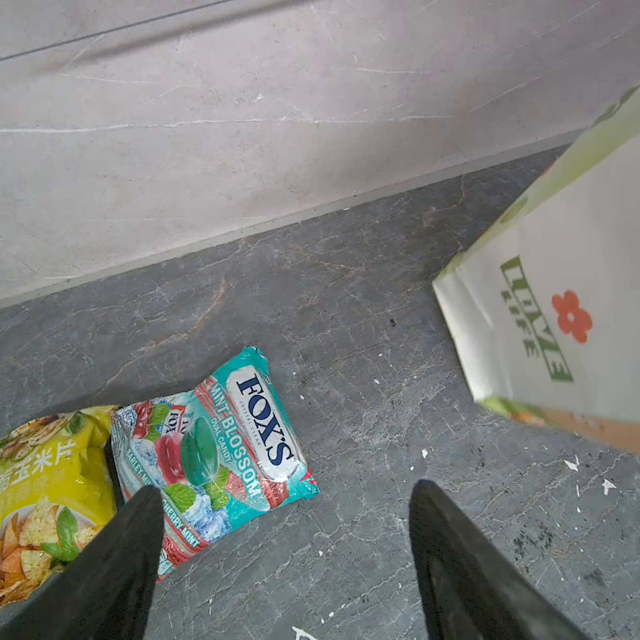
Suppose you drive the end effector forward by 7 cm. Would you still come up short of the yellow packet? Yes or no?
Yes.

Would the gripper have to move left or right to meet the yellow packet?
Left.

